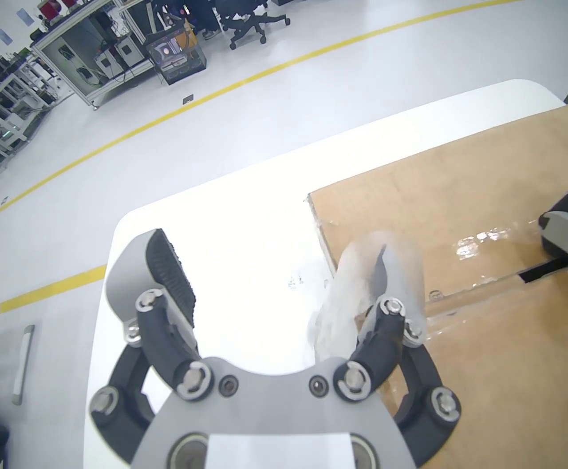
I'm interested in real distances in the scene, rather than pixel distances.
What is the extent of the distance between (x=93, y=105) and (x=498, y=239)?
151.94 inches

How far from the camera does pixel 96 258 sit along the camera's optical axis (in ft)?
4.513

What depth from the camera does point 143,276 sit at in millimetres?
80

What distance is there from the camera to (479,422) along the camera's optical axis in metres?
0.101

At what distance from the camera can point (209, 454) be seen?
0.046 meters

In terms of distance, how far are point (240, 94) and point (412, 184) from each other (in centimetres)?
199.8

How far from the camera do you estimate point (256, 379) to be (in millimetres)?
61

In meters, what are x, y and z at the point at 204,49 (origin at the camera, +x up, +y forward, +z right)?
(2.233, 2.405, -0.867)

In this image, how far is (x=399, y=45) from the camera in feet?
4.938

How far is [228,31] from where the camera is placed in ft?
7.878

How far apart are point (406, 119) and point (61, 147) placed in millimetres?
3622

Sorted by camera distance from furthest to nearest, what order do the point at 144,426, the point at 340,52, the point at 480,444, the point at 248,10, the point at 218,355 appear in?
1. the point at 248,10
2. the point at 340,52
3. the point at 218,355
4. the point at 480,444
5. the point at 144,426

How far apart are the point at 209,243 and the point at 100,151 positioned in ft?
8.081

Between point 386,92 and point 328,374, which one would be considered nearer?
point 328,374

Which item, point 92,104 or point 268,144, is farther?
point 92,104

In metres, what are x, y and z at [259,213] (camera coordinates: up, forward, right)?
(0.044, 0.408, -0.032)

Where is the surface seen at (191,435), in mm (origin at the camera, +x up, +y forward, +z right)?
(-51, 51, -22)

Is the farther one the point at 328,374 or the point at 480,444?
the point at 480,444

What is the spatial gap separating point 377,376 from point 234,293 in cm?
31.2

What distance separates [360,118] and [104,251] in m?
1.879

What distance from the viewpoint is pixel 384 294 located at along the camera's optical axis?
89 mm

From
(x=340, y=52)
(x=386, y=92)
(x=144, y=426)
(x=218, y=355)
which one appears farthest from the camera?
(x=340, y=52)

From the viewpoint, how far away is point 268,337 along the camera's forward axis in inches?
12.17
